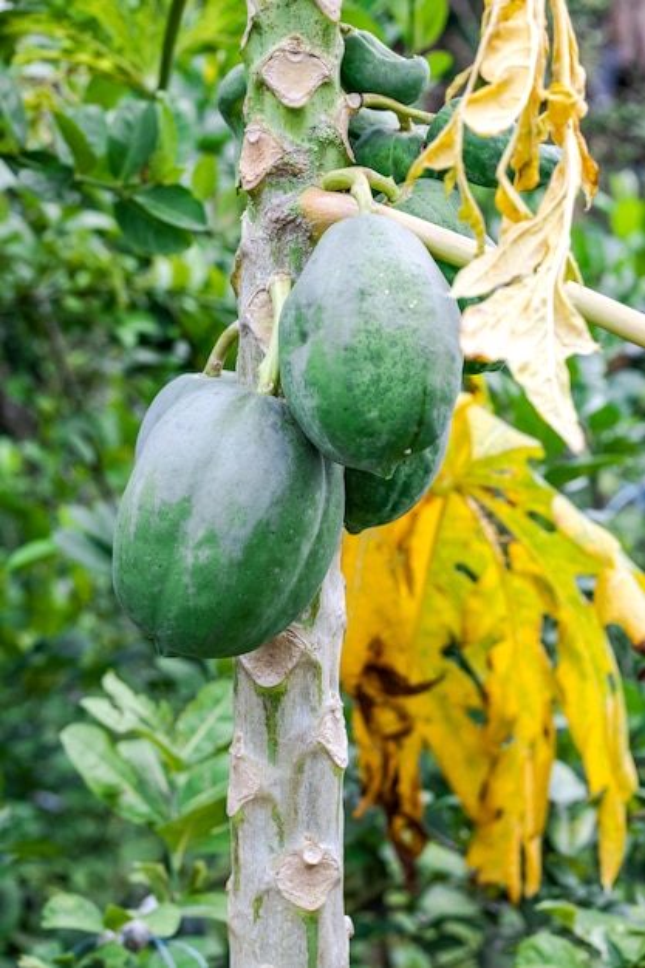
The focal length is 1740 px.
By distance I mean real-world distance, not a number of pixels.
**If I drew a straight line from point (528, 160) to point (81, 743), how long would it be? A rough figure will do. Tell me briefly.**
I get 78cm.

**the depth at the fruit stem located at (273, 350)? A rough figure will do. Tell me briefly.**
Maybe 109cm.

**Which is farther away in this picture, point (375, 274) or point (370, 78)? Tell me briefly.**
I'd go with point (370, 78).

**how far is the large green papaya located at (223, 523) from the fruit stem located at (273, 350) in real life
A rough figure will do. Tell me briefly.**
My estimate is 12cm.

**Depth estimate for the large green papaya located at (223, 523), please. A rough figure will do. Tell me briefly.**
Estimated at 103cm.

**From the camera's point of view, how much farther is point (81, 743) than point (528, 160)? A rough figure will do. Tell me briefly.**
About 54cm.

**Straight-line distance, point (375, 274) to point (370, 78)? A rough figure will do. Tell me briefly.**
I get 23cm.

